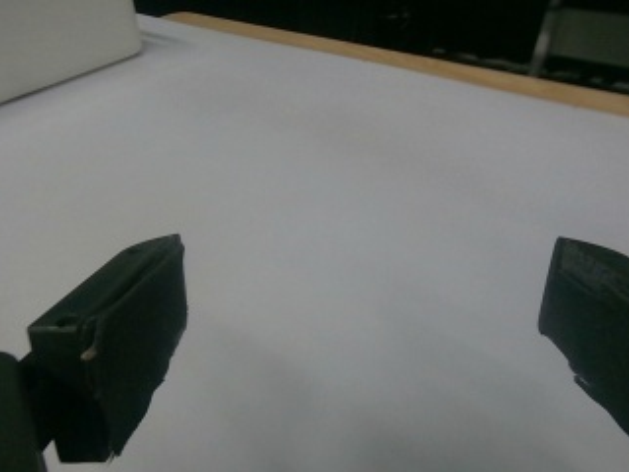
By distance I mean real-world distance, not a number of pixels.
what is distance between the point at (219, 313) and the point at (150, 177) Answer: 13.4 cm
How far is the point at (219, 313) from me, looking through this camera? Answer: 20.1 cm
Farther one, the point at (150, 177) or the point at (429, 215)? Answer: the point at (150, 177)
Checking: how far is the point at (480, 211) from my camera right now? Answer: 25.3 cm
